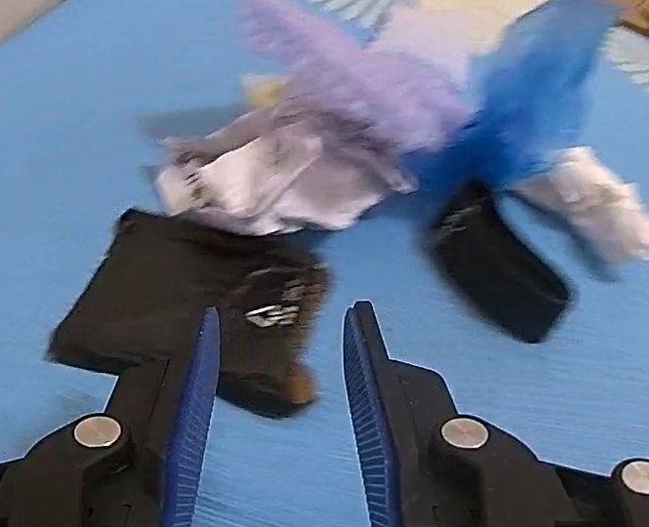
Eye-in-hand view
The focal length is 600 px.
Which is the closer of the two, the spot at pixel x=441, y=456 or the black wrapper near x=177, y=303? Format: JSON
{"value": "spot at pixel x=441, y=456"}
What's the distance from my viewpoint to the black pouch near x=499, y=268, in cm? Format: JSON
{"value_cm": 21.9}
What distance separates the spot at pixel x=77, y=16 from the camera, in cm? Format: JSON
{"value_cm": 29.7}
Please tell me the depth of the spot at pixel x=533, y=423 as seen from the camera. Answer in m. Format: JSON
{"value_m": 0.196}
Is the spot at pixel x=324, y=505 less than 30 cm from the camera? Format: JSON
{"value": true}
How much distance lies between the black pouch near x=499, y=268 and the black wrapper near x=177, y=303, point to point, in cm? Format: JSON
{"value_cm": 11.6}
